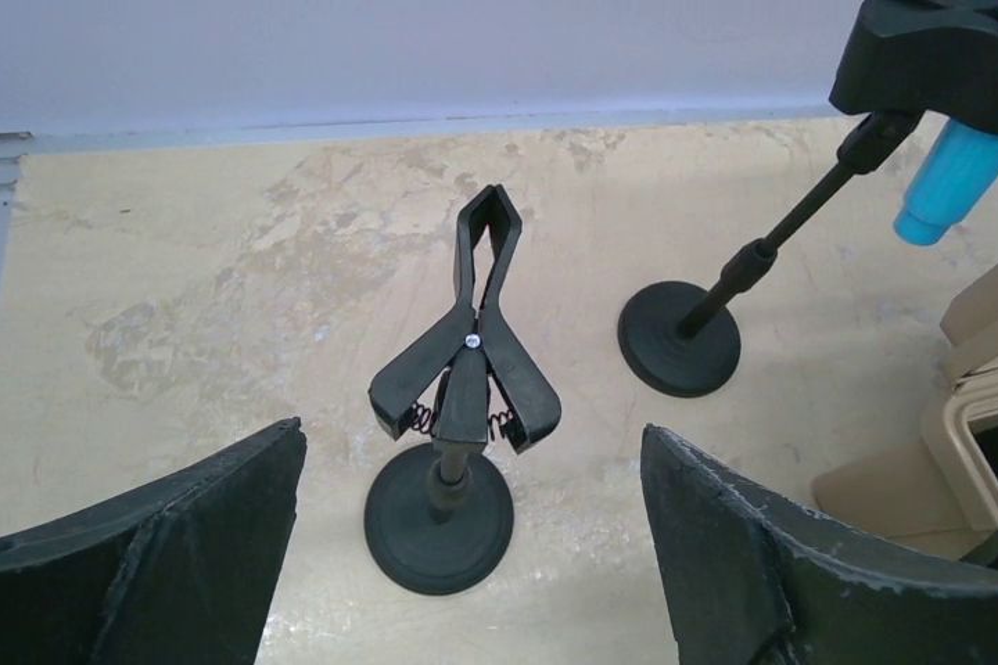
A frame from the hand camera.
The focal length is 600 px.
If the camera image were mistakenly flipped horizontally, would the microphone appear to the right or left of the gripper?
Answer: Left
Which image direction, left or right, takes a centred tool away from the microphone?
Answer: Left
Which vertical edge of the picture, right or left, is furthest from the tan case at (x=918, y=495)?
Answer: Left
